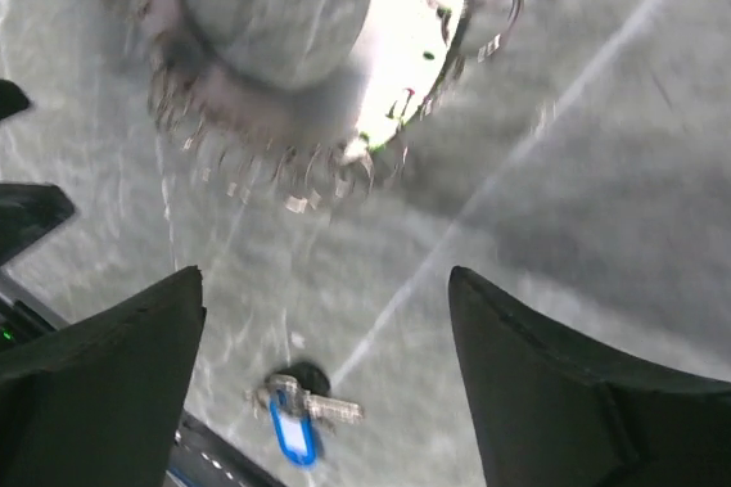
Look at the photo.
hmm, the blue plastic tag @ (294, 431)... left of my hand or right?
Left, no doubt.
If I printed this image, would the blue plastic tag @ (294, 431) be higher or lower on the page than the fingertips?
In the image, the blue plastic tag @ (294, 431) appears lower than the fingertips.
